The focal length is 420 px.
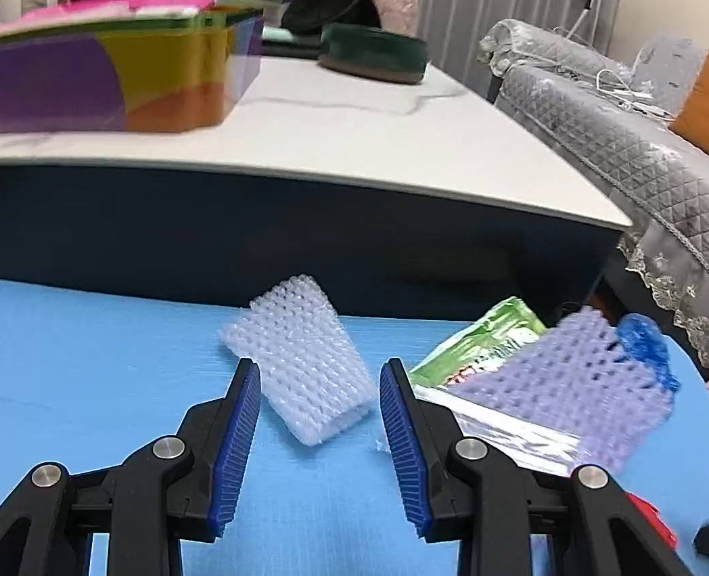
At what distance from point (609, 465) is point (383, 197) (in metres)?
0.190

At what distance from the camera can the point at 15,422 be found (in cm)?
16.0

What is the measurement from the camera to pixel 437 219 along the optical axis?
0.769 ft

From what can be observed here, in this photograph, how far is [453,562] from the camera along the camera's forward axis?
16.0 cm

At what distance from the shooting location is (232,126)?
247 millimetres

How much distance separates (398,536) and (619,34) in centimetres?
254.0

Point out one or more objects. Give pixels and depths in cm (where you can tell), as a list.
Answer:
- blue plastic cover [645,349]: 24.4 cm
- colourful box [84,78]: 19.0 cm
- green wrapper [483,346]: 24.4 cm
- white foam net sleeve [304,376]
- white-topped low table [321,129]: 26.8 cm
- purple foam net [564,390]

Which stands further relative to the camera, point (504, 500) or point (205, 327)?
point (205, 327)

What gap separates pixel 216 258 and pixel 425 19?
198.7 cm

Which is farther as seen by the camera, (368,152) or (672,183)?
(672,183)

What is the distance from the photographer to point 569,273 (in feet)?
0.893

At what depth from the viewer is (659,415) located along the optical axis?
177 millimetres

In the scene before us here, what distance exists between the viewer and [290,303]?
0.231 m

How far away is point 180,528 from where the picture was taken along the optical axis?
6.1 centimetres

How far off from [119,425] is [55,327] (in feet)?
0.292

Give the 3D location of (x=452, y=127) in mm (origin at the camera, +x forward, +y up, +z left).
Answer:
(338, 138, -88)

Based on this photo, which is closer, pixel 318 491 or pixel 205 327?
pixel 318 491

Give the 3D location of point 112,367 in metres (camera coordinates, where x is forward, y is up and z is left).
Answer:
(0.205, -0.047, 0.136)
